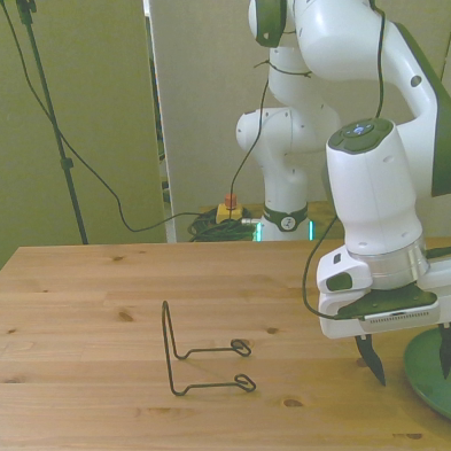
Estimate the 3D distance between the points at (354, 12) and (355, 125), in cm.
22.6
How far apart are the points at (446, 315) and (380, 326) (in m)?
0.077
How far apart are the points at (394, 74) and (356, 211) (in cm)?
24.9
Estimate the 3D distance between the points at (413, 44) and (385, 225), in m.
0.271
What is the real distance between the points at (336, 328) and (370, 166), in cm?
22.2
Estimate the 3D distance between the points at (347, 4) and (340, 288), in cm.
38.9
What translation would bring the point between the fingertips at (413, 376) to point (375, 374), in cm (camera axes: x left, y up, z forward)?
5.1, 0.3, 0.1
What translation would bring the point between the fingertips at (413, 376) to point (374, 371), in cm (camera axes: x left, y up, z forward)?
5.4, 0.8, -0.2
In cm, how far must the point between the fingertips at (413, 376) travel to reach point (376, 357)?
6.4
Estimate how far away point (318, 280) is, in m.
0.546
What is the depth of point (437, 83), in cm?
54.6
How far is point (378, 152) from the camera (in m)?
0.447
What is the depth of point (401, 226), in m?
0.480
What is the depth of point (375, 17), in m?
0.597
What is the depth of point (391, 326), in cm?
56.2
